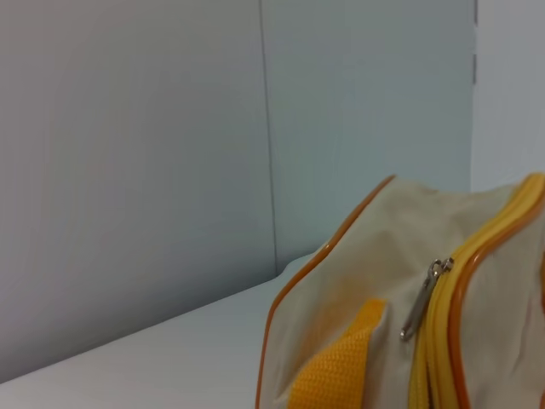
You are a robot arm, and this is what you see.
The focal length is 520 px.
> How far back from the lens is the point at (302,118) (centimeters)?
Approximately 55.7 cm.
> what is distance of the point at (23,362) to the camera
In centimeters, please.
Maybe 39.5 cm.
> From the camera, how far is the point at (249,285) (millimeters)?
Approximately 541 mm.
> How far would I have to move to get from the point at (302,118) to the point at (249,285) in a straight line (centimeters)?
My estimate is 18.7 cm.
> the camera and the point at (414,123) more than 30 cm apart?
yes
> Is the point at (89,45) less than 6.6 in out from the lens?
no
